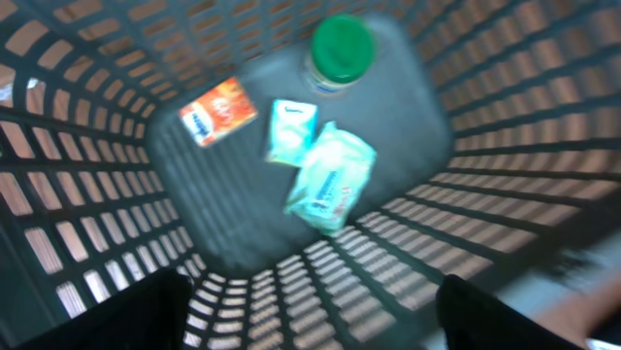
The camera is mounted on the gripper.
Is the orange packet situated farther than 20 centimetres from the tips of the gripper's fingers, straight-line?
yes
Is the gripper to the left or right of the green-and-white tissue pack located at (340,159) in the image?
left
